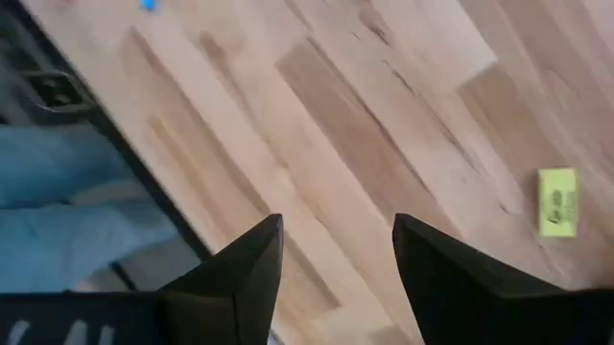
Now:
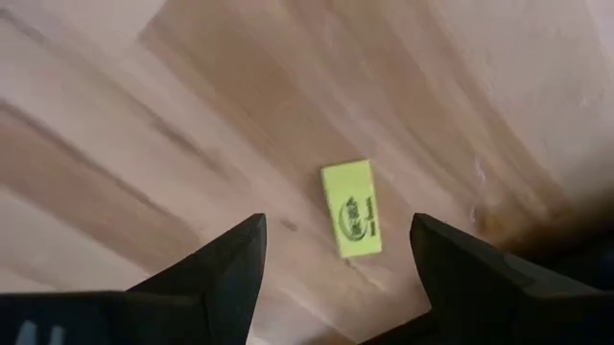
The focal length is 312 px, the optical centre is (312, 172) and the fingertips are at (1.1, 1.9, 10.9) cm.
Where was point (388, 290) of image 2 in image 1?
[567, 277]
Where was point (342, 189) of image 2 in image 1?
[550, 184]
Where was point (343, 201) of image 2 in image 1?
[550, 192]
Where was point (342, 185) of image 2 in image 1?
[552, 181]
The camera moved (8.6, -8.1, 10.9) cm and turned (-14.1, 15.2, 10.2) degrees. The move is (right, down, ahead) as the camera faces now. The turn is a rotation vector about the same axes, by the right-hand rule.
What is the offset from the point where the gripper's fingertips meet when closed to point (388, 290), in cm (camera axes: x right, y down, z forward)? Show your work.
Same point in image 1: (567, 277)
Lens distortion: small
Without the rotation = (567, 277) rotated by (14.1, -15.2, -10.2) degrees = (451, 156)
Parallax in y = 156 - 290 = -134 px
Pixels from centre = 156 - 172 = -16 px
Depth = (focal length · move down - pixels from centre · move ahead) / parallax = (312 · (-8.1) - (-16) · 10.9) / (-134) = (-2527.2 - (-174.4)) / (-134) = -2352.8 / (-134) = 17.6 cm
Right of the camera = (x - centre x) · depth / focal length = (388 - 312) · 17.6 / 312 = 4.3 cm
Down from the camera = (y - centre y) · depth / focal length = (290 - 172) · 17.6 / 312 = 6.7 cm
Offset = (right, down, depth) - fingertips = (4.3, 6.7, 17.6) - (1.1, 1.9, 10.9) = (3.2, 4.8, 6.7) cm
Between the fingers? no
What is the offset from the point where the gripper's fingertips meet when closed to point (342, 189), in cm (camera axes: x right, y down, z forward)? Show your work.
Same point in image 1: (550, 184)
Lens distortion: small
Without the rotation = (550, 184) rotated by (14.1, -15.2, -10.2) degrees = (437, 79)
Parallax in y = 79 - 189 = -110 px
Pixels from centre = 79 - 172 = -93 px
Depth = (focal length · move down - pixels from centre · move ahead) / parallax = (312 · (-8.1) - (-93) · 10.9) / (-110) = (-2527.2 - (-1013.7)) / (-110) = -1513.5 / (-110) = 13.8 cm
Right of the camera = (x - centre x) · depth / focal length = (342 - 312) · 13.8 / 312 = 1.3 cm
Down from the camera = (y - centre y) · depth / focal length = (189 - 172) · 13.8 / 312 = 0.8 cm
Offset = (right, down, depth) - fingertips = (1.3, 0.8, 13.8) - (1.1, 1.9, 10.9) = (0.2, -1.1, 2.9) cm
Between the fingers? no
